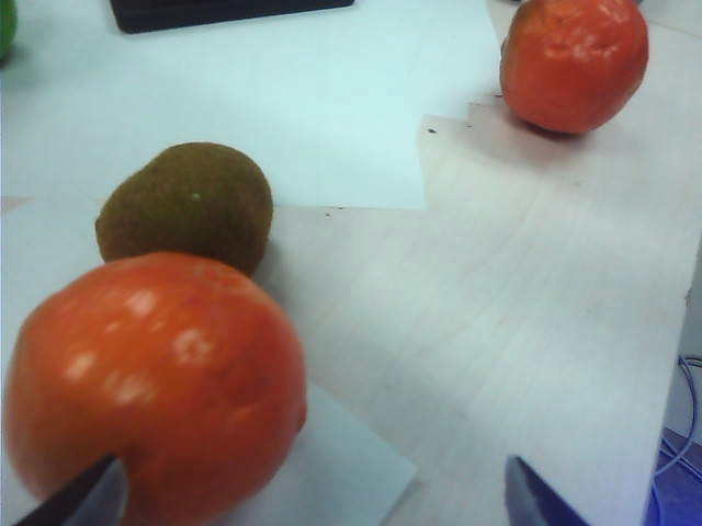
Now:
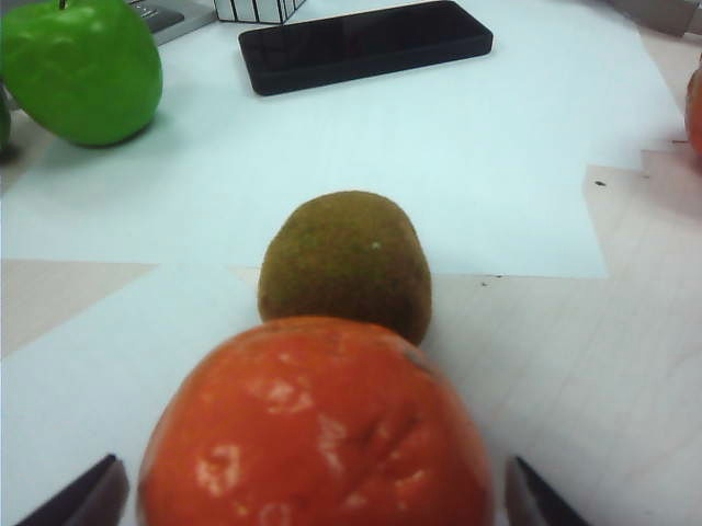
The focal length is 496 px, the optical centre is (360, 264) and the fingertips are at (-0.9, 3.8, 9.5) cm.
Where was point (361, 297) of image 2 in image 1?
[194, 237]
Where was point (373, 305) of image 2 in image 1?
[207, 243]
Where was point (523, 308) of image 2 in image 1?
[357, 233]
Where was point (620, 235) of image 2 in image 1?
[441, 174]
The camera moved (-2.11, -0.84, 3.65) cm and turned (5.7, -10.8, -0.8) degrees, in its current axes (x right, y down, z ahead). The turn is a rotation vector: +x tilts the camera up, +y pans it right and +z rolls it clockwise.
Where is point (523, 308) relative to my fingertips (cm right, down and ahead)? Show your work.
Same point in image 1: (357, 233)
Lens distortion: small
Corrected for the turn = (357, 233) rotated by (-5.7, 10.8, 0.8) degrees = (452, 283)
Disparity in x = 452 - 523 = -71 px
Pixels from centre = 452 - 360 = 92 px
Depth = (focal length * move right - pixels from centre * move ahead) / disparity = (496 * (-2.11) - 92 * 3.65) / (-71) = (-1046.56 - 335.8) / (-71) = -1382.36 / (-71) = 19.5 cm
Right of the camera = (x - centre x) * depth / focal length = (523 - 360) * 19.5 / 496 = 6.4 cm
Down from the camera = (y - centre y) * depth / focal length = (308 - 264) * 19.5 / 496 = 1.7 cm
Offset = (right, down, depth) - fingertips = (6.4, 1.7, 19.5) - (-0.9, 3.8, 9.5) = (7.3, -2.1, 10.0) cm
Is that point where the fingertips would close? no
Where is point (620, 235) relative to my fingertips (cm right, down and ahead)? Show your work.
Same point in image 1: (441, 174)
Lens distortion: small
Corrected for the turn = (441, 174) rotated by (-5.7, 10.8, 0.8) degrees = (541, 223)
Disparity in x = 541 - 620 = -79 px
Pixels from centre = 541 - 360 = 181 px
Depth = (focal length * move right - pixels from centre * move ahead) / disparity = (496 * (-2.11) - 181 * 3.65) / (-79) = (-1046.56 - 660.65) / (-79) = -1707.21 / (-79) = 21.6 cm
Right of the camera = (x - centre x) * depth / focal length = (620 - 360) * 21.6 / 496 = 11.3 cm
Down from the camera = (y - centre y) * depth / focal length = (235 - 264) * 21.6 / 496 = -1.3 cm
Offset = (right, down, depth) - fingertips = (11.3, -1.3, 21.6) - (-0.9, 3.8, 9.5) = (12.2, -5.1, 12.1) cm
Is that point where the fingertips would close? no
